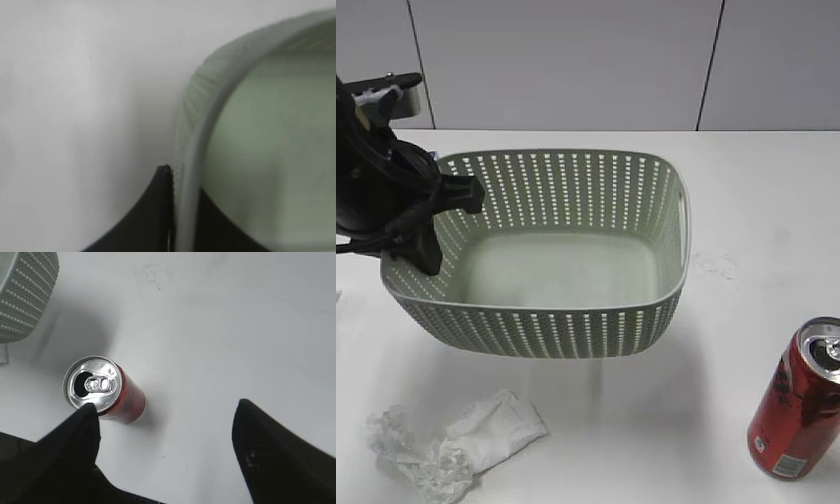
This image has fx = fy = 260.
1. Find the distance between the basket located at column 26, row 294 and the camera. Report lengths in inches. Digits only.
10.1
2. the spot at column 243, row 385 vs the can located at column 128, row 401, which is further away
spot at column 243, row 385
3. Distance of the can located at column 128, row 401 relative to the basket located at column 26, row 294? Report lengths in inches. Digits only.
5.7
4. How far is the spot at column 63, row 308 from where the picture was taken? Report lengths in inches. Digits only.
16.2
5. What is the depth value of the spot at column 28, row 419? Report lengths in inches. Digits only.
14.5
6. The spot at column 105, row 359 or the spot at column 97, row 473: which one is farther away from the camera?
spot at column 97, row 473
